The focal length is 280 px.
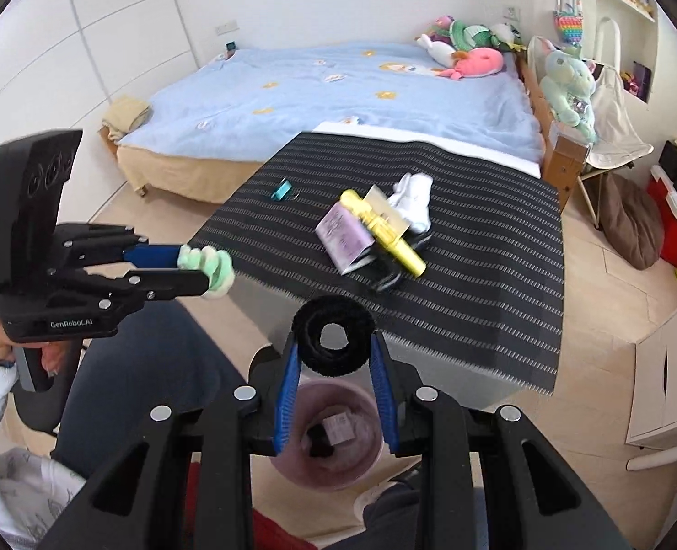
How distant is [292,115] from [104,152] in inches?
66.98

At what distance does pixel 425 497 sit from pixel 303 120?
0.73m

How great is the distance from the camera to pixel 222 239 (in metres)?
0.32

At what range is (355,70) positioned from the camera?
92.2 cm

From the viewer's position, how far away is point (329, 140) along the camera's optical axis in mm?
428

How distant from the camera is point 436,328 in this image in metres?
0.22

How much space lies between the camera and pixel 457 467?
1.95 inches

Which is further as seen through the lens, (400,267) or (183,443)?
(400,267)

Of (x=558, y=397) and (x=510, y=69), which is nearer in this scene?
(x=558, y=397)

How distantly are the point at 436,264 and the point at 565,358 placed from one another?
0.69 m

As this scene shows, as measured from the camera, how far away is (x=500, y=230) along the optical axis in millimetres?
268

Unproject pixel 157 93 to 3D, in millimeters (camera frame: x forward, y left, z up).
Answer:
(1117, 1035, 1041)

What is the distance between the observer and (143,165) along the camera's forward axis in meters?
1.01

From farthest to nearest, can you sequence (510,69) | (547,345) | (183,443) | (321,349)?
(510,69)
(547,345)
(321,349)
(183,443)

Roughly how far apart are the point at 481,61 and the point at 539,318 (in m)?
1.09

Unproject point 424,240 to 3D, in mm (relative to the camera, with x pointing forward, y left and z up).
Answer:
(264, -83, 33)

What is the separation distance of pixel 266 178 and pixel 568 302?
0.92 meters

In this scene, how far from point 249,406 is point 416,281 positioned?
0.20 m

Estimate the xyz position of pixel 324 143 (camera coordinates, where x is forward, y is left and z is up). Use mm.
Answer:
(424, 23, 214)

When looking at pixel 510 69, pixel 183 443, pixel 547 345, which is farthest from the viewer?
pixel 510 69

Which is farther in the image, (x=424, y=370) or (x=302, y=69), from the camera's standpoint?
(x=302, y=69)

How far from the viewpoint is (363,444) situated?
54.4 centimetres

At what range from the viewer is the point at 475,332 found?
0.21m
